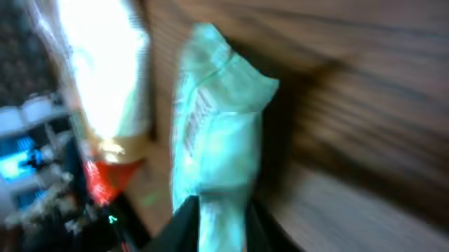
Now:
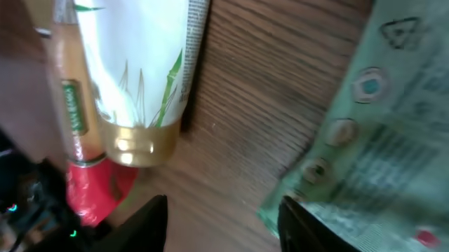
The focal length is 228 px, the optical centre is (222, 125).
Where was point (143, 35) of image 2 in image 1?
[105, 80]
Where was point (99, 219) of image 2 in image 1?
[101, 202]
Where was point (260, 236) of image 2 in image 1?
hidden
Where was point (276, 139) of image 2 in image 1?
hidden
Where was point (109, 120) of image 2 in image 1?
[95, 133]
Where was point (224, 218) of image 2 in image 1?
hidden
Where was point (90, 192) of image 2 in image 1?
[93, 182]
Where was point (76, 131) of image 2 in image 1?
[80, 140]
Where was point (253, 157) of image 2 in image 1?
hidden
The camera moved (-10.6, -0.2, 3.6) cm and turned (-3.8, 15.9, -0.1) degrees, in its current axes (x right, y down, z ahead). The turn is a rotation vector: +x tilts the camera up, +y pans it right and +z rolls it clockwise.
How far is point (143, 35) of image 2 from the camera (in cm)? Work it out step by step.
In image 1: (105, 80)
Lens distortion: small
Corrected for the turn = (105, 80) rotated by (3.8, -15.9, 0.1) degrees = (6, 52)
Shift in x = 6 - 143 = -137 px
Pixels from centre = 6 - 222 = -216 px
Depth = (focal length * move right - pixels from centre * move ahead) / shift = (228 * (-10.6) - (-216) * 3.6) / (-137) = (-2416.8 - (-777.6)) / (-137) = -1639.2 / (-137) = 12.0 cm
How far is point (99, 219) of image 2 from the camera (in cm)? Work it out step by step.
In image 1: (101, 202)
Lens distortion: small
Corrected for the turn = (101, 202) rotated by (3.8, -15.9, 0.1) degrees = (7, 200)
Shift in x = 7 - 99 = -92 px
Pixels from centre = 7 - 222 = -215 px
Depth = (focal length * move right - pixels from centre * move ahead) / shift = (228 * (-10.6) - (-215) * 3.6) / (-92) = (-2416.8 - (-774)) / (-92) = -1642.8 / (-92) = 17.9 cm
